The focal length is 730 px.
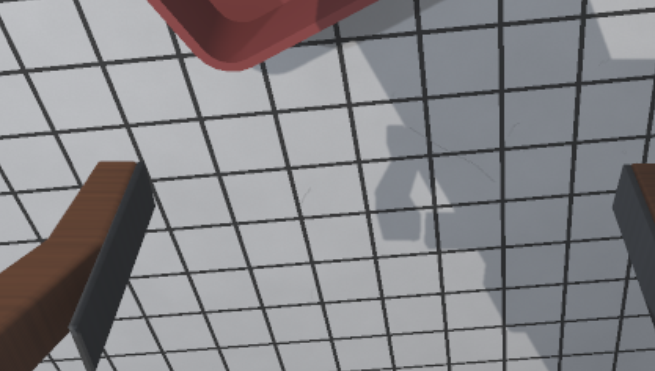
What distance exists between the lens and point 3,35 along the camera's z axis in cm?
27.0

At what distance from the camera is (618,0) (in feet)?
0.806

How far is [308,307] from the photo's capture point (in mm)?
370

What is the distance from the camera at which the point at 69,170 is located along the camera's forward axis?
31.4 cm

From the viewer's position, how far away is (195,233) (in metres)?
0.337
